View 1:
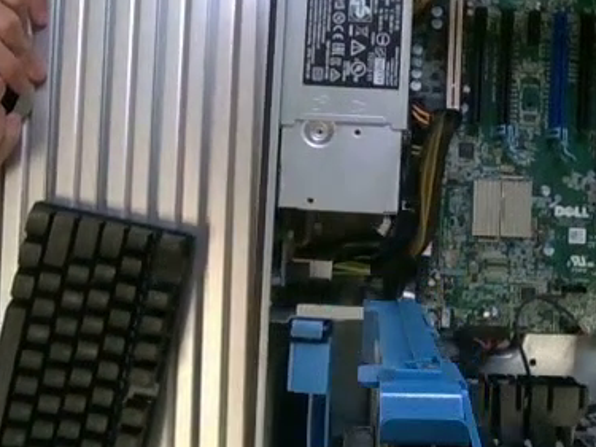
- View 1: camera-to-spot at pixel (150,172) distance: 50.2 cm
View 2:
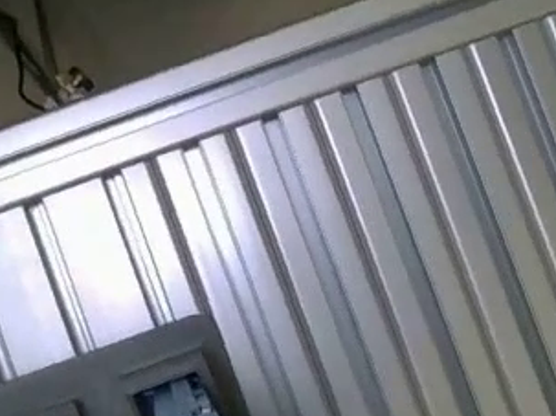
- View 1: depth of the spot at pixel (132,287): 46.7 cm
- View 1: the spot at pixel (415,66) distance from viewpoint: 45.7 cm
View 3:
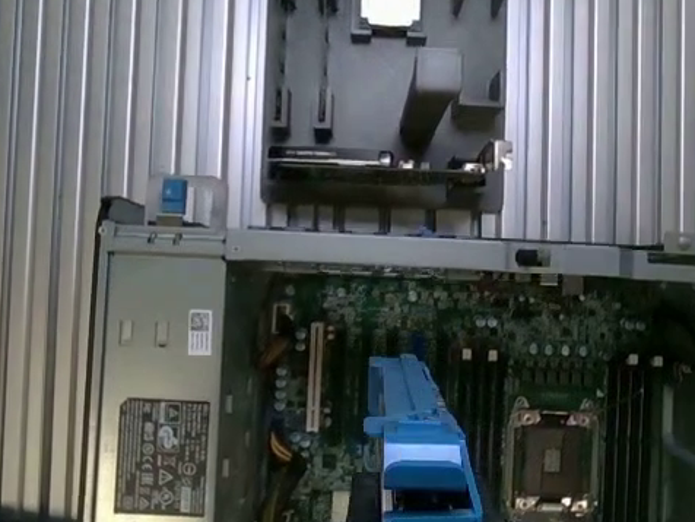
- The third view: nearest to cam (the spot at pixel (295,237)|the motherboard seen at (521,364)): the spot at pixel (295,237)
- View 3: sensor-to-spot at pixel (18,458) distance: 49.0 cm
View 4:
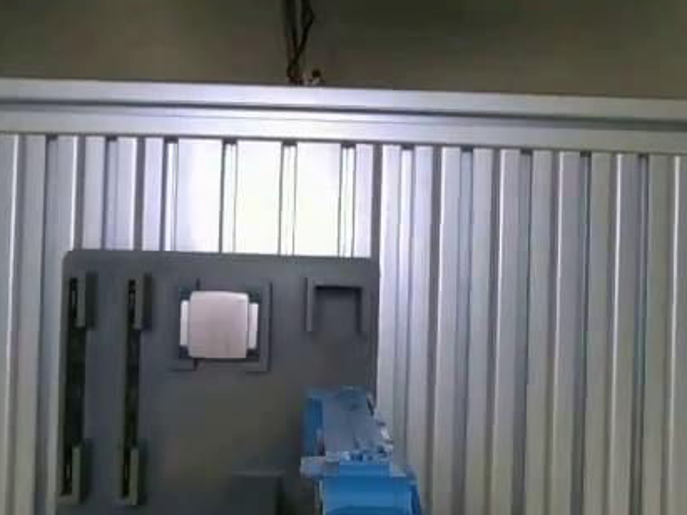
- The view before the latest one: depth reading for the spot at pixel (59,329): 49.2 cm
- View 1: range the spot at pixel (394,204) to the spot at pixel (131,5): 30.1 cm
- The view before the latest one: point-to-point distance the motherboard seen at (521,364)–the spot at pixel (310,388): 17.3 cm
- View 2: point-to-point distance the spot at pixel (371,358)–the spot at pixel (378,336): 1.1 cm
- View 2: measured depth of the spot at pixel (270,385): 33.5 cm
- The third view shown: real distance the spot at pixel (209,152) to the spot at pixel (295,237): 21.0 cm
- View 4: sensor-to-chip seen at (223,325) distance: 40.7 cm
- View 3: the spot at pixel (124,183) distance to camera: 49.3 cm
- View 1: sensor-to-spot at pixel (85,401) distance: 47.1 cm
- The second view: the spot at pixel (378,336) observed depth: 34.3 cm
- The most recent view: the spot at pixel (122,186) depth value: 43.0 cm
